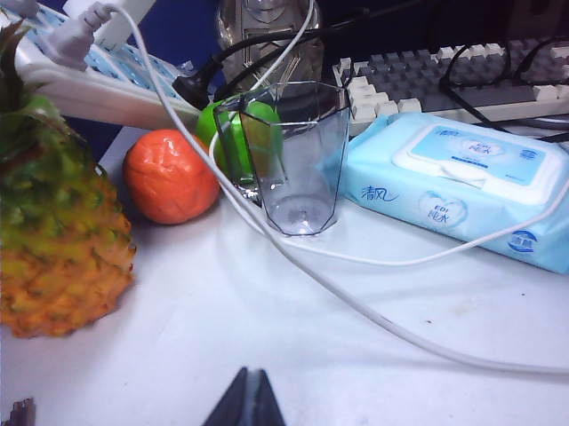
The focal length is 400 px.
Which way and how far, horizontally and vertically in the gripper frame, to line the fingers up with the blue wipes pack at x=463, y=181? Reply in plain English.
Shift 5.2 inches to the right and 1.7 inches down.
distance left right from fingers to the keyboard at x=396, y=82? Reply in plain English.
I'd say 4.8 inches to the right.
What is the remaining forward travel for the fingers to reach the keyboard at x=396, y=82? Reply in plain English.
About 16.2 inches along the axis.
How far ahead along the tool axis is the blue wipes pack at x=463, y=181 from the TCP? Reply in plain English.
Roughly 8.2 inches.
